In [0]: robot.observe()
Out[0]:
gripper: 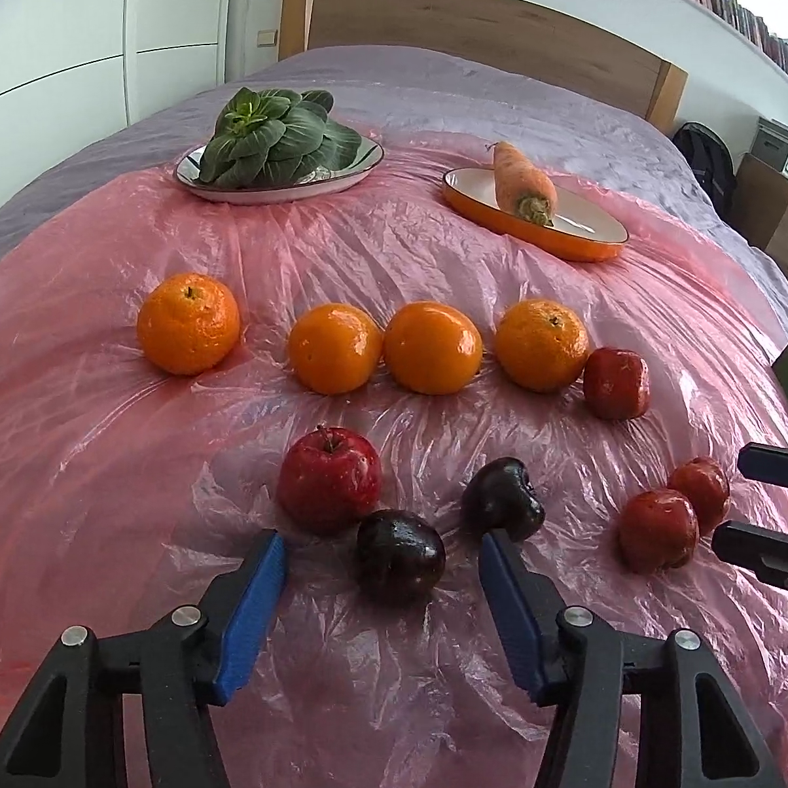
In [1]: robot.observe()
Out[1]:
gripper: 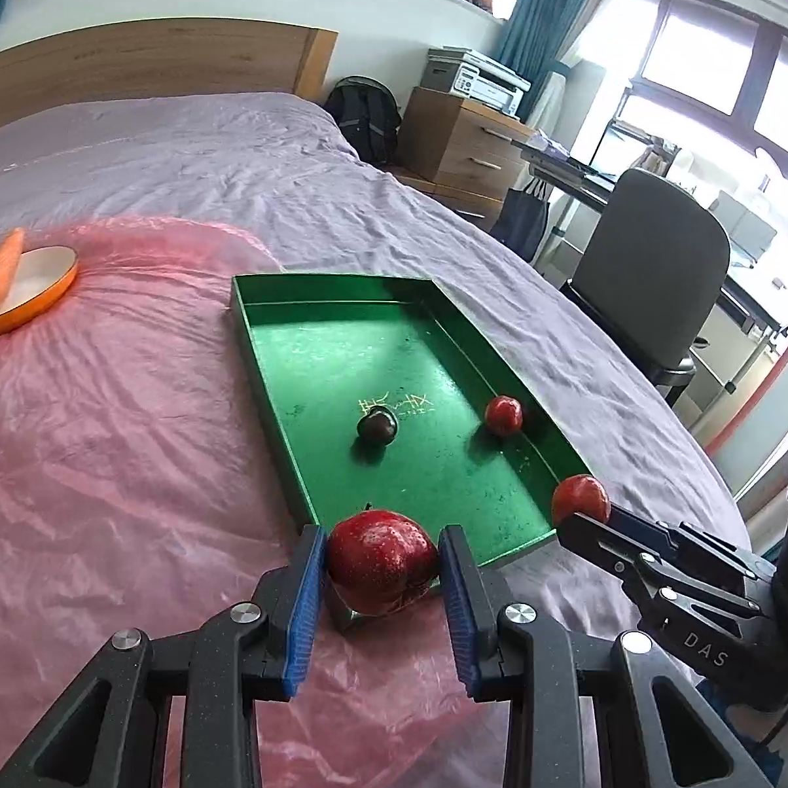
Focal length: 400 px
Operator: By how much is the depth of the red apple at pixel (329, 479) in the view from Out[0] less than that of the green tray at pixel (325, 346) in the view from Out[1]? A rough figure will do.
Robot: 9 inches.
